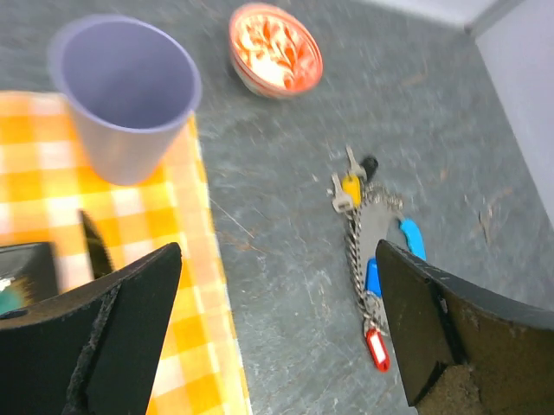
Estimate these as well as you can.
how about the red tag seen at [376, 348], is it farther than 0.3 m from the camera
(Y/N)
Y.
Depth of the spot at [114, 74] from the viewer in metres? A rough figure will do. Digits only.
0.25
Next, the distance between the red tag seen at [376, 348] and the spot at [452, 310]. Answer in metres. A rough figure will do. Digits only.
0.33
how far away is the spot at [201, 313] from the camera in this shot
Answer in metres. A rough figure will do. Digits only.
0.31
Please report the distance between the lens and the spot at [452, 310]. Answer in metres. A rough figure will do. Digits only.
0.08
i need the depth for the spot at [418, 46]
Answer in metres. A rough figure will do. Digits only.
0.63
What depth would a depth sensor at the camera report for the spot at [18, 115] in metres? A rough figure will do. Digits only.
0.29
